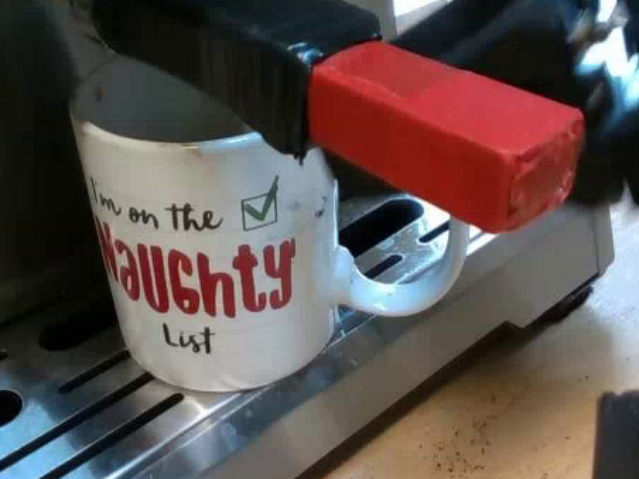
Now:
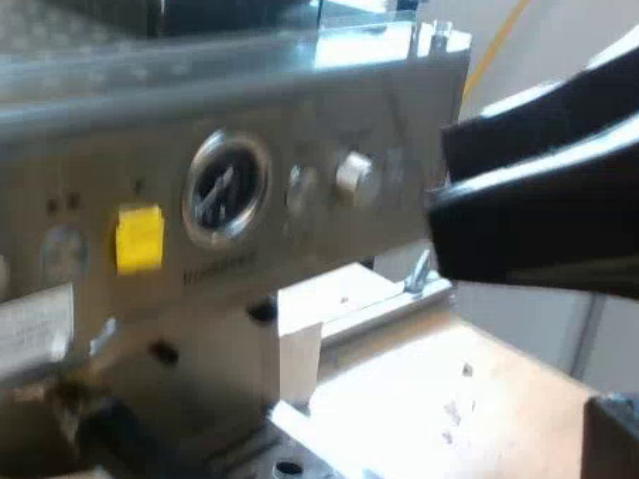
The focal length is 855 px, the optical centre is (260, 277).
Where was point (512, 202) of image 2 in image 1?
out of view
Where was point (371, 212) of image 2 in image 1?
out of view
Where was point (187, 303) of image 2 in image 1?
out of view
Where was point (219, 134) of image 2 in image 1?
out of view
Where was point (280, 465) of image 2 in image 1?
hidden
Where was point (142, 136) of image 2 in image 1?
out of view
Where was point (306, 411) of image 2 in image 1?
hidden
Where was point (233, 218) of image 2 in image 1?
out of view
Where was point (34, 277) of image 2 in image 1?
out of view
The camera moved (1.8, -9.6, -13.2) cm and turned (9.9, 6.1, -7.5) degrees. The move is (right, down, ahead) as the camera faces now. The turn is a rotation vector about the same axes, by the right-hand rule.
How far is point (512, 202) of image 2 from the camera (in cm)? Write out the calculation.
In image 1: out of view, so can't triangulate
Depth ≈ 22.1 cm
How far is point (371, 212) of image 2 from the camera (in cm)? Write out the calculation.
In image 1: out of view, so can't triangulate
Depth ≈ 40.4 cm
